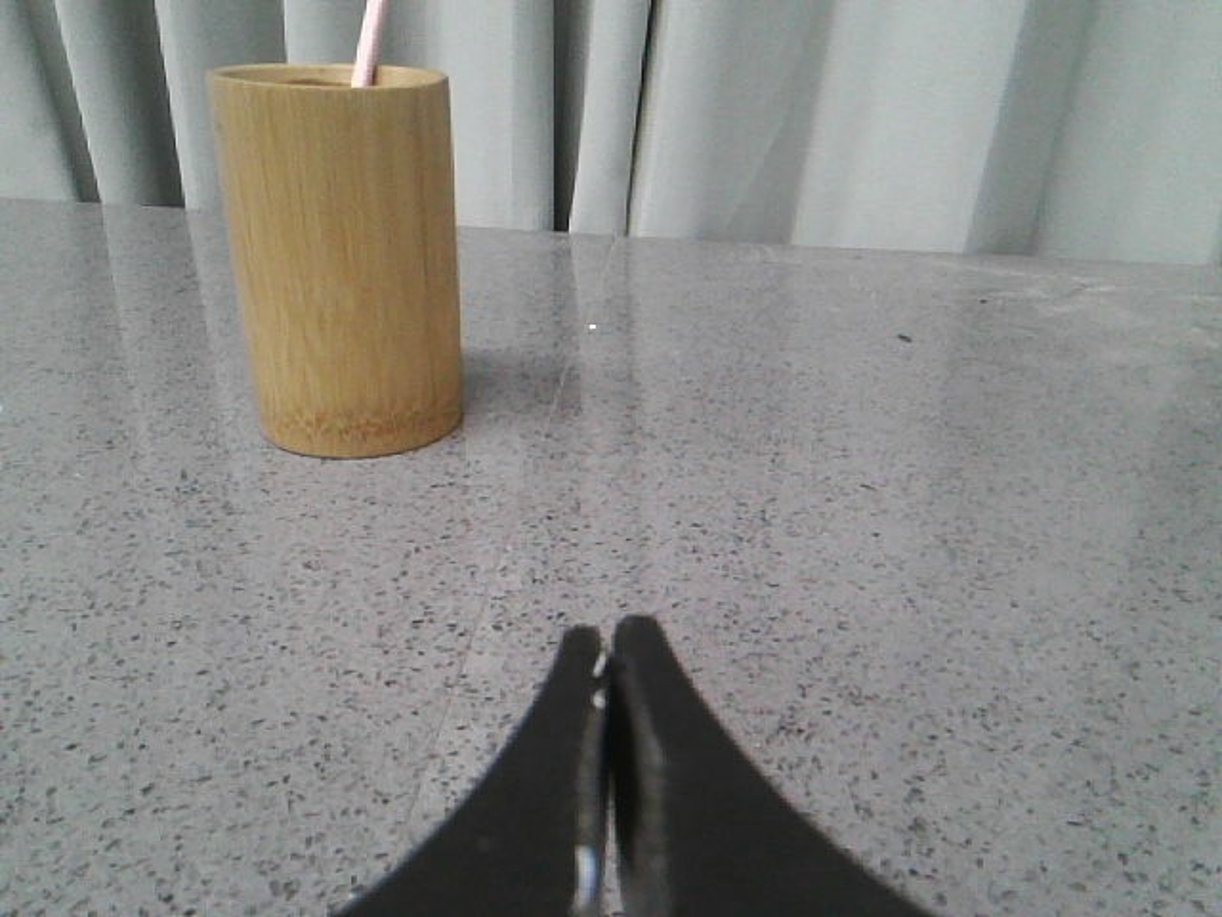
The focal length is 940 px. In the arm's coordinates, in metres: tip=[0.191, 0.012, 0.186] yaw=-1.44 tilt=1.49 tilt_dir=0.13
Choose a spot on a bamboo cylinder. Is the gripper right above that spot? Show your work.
Bamboo cylinder: pixel (340, 258)
Where the gripper would land: below the image
Error right in the image: about -0.090 m
Error up in the image: about 0.210 m
Image right, in the arm's axes = (cos(yaw), sin(yaw)) = (cos(-1.44), sin(-1.44)) = (0.130, -0.991)
Image up, in the arm's axes = (-sin(yaw), cos(yaw)) = (0.991, 0.130)
Move = error right * image right + error up * image up = -0.090 * (0.130, -0.991) + 0.210 * (0.991, 0.130) = (0.196, 0.116) m
New position = tip + move = (0.191, 0.012) + (0.196, 0.116) = (0.387, 0.128) m
Length of the move = sqrt(0.196^2 + 0.116^2) = 0.228 m
Lined up (within 0.02 m)? 0.228 >= 0.02, so no
